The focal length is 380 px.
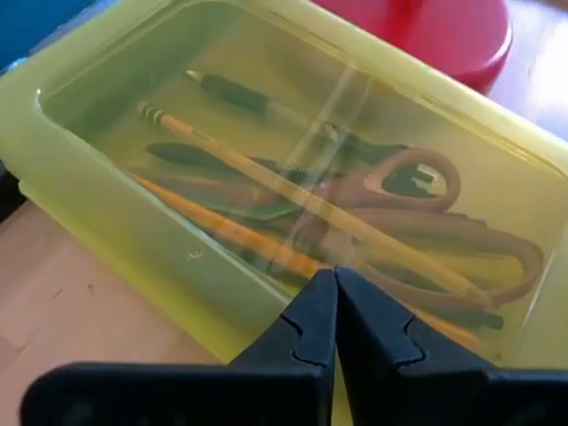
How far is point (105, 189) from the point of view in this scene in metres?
0.123

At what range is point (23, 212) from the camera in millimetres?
176

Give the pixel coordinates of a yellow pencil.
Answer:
(304, 202)

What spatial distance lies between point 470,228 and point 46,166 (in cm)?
15.8

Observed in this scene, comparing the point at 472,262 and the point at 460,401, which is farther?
the point at 472,262

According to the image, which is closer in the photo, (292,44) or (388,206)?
(388,206)

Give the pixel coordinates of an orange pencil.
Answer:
(198, 213)

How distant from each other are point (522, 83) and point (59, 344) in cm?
29.3

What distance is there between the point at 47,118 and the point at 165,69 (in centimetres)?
5.7

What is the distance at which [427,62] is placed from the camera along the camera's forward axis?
209 mm

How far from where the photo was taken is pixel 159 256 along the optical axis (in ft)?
0.375

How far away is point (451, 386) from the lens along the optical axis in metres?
0.041

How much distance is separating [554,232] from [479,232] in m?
0.030

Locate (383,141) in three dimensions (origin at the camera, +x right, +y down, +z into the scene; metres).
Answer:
(0.044, -0.032, 0.169)

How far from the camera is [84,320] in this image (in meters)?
0.155

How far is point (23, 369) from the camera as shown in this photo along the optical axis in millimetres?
145

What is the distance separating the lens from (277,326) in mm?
69

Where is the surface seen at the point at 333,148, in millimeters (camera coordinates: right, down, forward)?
(21, -28, 165)
